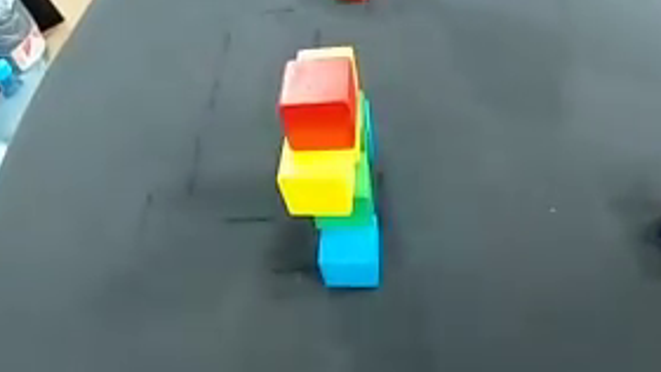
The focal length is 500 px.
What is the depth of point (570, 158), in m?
0.303
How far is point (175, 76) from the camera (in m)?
0.411
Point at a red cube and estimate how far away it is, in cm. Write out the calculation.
Position in the image: (318, 102)
Opposite edges: (281, 103), (356, 103)
Size in the image = 356 - 281 = 75 px
True size ≈ 3.1 cm
Distance from the camera = focal length × true size / size in the image = 500 × 3.1 / 75 = 20.7 cm
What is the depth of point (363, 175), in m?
0.247
